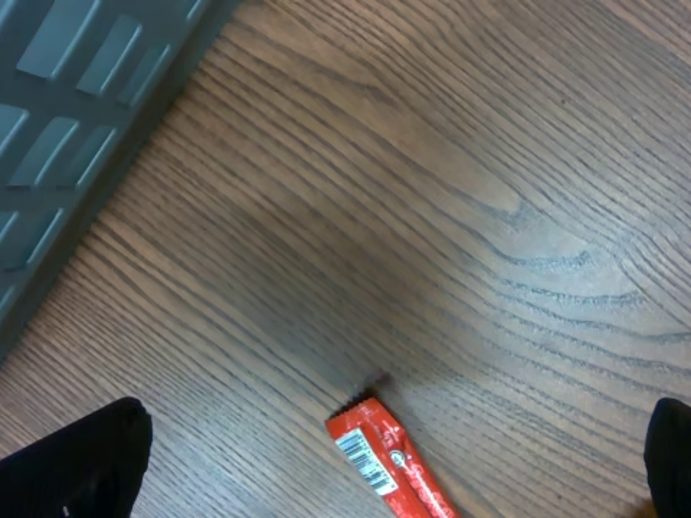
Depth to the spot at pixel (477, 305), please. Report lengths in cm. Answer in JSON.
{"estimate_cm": 21.2}
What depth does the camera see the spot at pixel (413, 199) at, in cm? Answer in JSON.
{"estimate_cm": 21.3}
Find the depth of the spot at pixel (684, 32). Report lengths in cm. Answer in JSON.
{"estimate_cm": 18.9}
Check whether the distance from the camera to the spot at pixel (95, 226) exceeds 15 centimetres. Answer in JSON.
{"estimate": true}
